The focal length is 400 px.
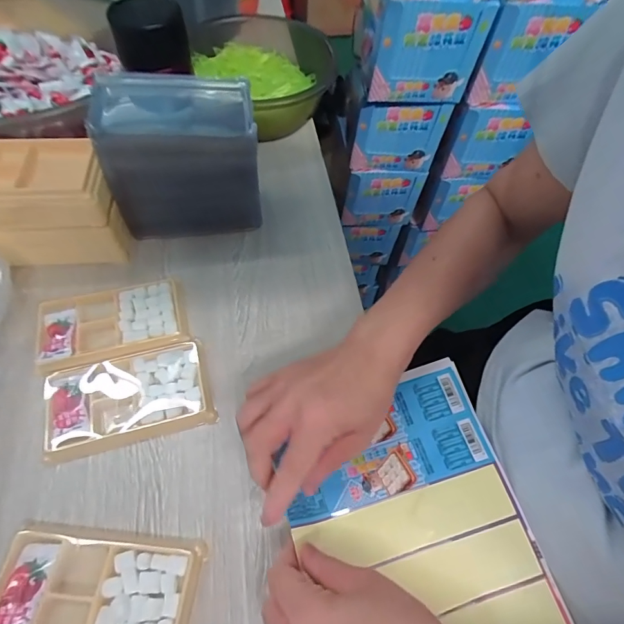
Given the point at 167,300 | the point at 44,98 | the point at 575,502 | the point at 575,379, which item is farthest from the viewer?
the point at 44,98

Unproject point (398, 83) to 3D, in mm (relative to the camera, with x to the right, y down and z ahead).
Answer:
(126, -332, 586)

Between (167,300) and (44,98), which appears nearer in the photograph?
(167,300)

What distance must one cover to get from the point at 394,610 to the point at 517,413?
0.180 metres

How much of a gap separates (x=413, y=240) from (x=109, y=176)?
2.091 feet

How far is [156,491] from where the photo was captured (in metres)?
0.318

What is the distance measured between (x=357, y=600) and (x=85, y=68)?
2.234 ft

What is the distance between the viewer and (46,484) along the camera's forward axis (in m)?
0.317

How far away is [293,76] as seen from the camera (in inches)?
23.44

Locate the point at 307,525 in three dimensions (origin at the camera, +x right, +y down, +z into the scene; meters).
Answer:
(-0.003, 0.158, 0.299)

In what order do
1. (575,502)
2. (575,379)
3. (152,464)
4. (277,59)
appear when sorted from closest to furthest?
(575,379)
(575,502)
(152,464)
(277,59)

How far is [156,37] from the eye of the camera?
0.389 meters

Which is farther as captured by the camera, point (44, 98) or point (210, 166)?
point (44, 98)

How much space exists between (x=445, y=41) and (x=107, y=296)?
54.3cm

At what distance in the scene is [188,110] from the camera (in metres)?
0.414

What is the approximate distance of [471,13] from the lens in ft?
1.732

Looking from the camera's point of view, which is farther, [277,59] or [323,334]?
[277,59]

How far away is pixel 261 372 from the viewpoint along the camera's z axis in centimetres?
37.4

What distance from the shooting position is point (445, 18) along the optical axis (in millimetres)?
524

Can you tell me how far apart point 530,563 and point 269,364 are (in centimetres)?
25.4

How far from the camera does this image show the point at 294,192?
499mm

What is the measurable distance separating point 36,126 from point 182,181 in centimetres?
16.8

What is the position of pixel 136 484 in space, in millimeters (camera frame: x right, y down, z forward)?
(-140, 137, 321)
